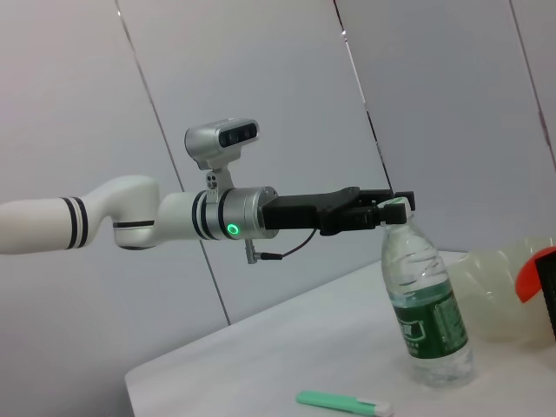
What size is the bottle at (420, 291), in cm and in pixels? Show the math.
Physical size ≈ 18.8 cm
Endpoints: (390, 200), (451, 385)
Apparent size = √((451 - 390)² + (385 - 200)²) = 195 px
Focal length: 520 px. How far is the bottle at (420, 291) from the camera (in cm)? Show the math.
Depth = focal length · physical size / apparent size = 520 · 18.8 / 195 = 50.1 cm
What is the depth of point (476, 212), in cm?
86.7
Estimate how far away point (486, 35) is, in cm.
72.5
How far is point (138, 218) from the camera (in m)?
0.634
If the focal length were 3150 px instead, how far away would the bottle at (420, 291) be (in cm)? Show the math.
Depth = focal length · physical size / apparent size = 3150 · 18.8 / 195 = 303.7 cm
